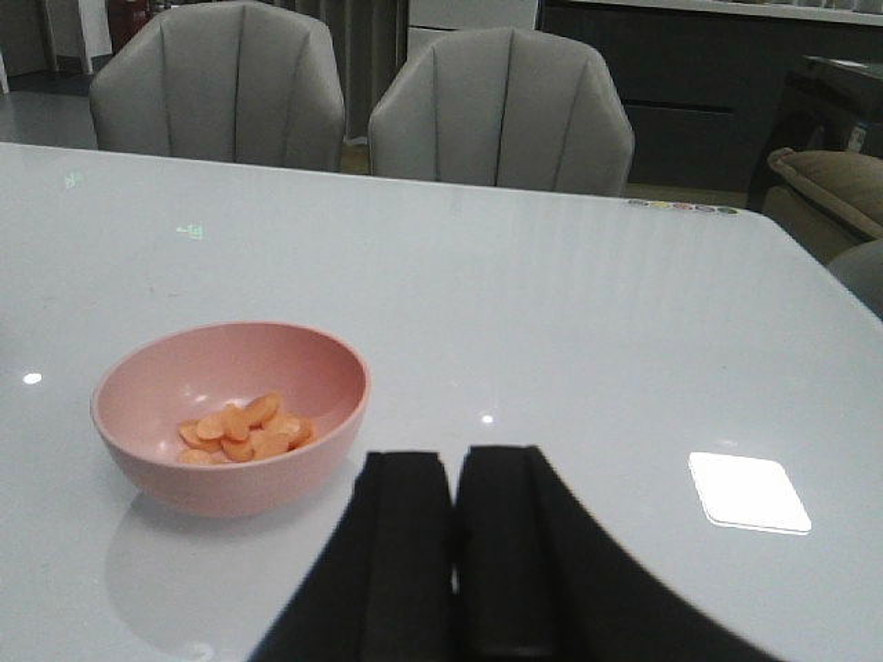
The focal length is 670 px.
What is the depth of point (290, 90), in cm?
130.9
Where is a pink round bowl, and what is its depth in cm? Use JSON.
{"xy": [137, 455], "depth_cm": 29.8}
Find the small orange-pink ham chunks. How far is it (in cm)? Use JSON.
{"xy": [243, 429], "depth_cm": 39.3}
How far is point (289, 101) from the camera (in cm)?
131.3
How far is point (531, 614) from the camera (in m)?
0.084
